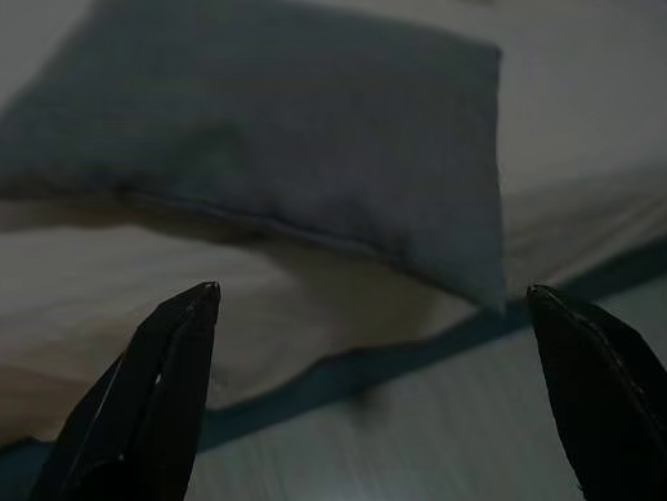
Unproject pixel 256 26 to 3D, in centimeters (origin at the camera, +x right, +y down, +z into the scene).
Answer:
(-6.2, -18.0, 40.9)

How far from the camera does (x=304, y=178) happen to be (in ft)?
1.206

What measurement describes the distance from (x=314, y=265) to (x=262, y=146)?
0.388 ft

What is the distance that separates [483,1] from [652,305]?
1.926ft

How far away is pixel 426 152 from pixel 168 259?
217mm

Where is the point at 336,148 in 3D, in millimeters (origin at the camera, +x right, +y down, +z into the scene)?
(2, -74, 371)

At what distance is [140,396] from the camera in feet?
0.247

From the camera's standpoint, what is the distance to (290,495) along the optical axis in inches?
28.73

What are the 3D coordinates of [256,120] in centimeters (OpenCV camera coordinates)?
(-5.5, -9.3, 36.8)

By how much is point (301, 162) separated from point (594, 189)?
363mm

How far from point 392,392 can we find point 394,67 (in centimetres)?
55.6

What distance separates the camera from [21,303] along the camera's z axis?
0.384m

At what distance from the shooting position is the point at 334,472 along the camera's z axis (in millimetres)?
752

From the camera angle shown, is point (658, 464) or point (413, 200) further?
point (413, 200)

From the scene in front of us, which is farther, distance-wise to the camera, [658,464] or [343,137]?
[343,137]

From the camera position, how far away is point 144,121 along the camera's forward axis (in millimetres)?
361

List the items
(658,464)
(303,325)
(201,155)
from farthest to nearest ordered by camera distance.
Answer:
1. (303,325)
2. (201,155)
3. (658,464)

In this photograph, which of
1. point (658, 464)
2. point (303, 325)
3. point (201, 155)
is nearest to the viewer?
point (658, 464)

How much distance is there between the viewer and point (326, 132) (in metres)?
0.373

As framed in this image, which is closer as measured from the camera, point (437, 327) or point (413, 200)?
point (413, 200)

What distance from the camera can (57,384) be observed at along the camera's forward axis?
435 millimetres

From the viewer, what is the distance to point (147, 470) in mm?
72
